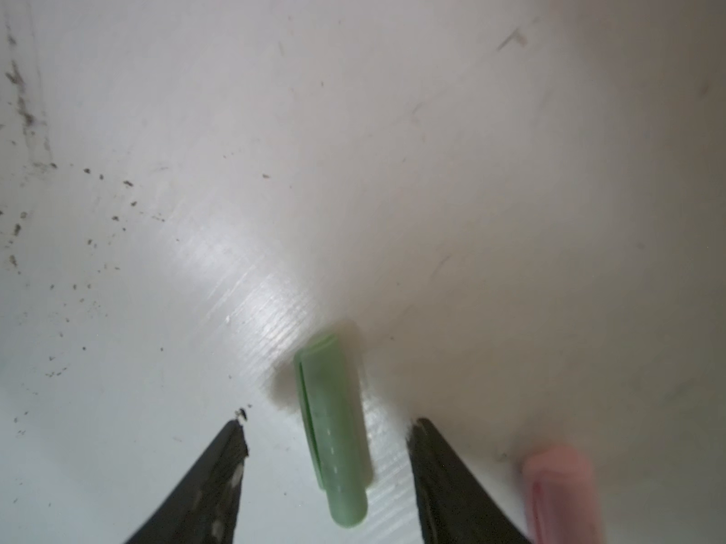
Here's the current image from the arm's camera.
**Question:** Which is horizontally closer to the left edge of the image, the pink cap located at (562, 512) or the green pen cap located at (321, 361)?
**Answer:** the green pen cap

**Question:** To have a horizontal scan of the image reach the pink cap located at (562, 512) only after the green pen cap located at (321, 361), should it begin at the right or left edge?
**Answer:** left

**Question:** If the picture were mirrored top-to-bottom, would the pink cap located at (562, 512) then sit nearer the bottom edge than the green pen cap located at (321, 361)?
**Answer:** no

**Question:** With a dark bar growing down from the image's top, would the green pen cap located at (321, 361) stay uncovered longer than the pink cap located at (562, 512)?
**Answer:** no

